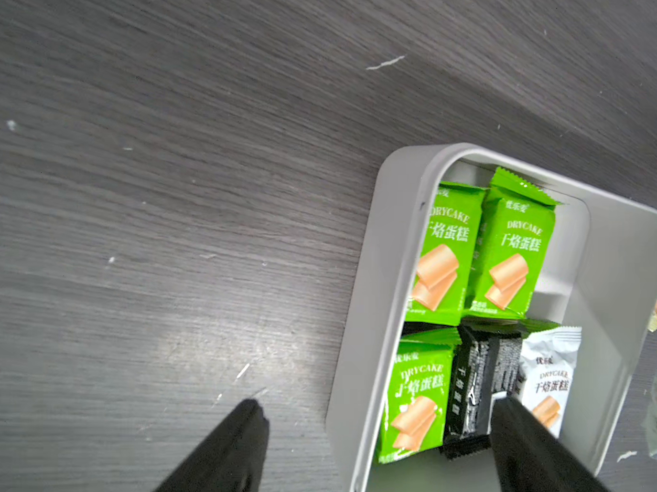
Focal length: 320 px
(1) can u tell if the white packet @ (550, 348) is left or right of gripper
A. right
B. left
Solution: A
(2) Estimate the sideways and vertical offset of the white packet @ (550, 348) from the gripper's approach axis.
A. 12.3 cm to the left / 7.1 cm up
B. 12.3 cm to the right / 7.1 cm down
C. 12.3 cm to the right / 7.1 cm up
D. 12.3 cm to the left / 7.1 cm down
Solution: B
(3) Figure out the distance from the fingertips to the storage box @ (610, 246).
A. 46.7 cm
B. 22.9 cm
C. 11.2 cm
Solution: B
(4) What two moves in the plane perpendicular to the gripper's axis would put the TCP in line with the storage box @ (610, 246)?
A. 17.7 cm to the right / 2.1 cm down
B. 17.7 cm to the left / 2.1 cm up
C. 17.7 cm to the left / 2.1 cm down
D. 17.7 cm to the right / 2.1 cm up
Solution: A
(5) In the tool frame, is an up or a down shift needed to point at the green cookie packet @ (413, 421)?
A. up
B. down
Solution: B
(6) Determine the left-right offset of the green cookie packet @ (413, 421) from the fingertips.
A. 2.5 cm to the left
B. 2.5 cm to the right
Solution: B
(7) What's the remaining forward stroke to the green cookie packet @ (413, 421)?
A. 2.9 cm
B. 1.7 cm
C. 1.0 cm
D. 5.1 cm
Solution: D
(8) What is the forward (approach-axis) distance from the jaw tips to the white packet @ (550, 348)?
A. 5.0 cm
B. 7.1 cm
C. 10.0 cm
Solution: C
